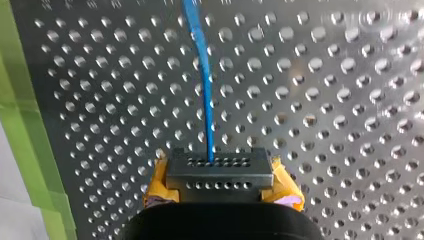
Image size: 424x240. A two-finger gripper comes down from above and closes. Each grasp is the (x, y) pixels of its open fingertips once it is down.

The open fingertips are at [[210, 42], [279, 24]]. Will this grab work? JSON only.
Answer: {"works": false, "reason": "misses"}

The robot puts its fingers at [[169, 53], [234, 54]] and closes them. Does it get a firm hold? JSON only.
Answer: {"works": true}

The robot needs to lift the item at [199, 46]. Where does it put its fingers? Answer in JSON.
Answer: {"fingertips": [[175, 20], [222, 72]]}

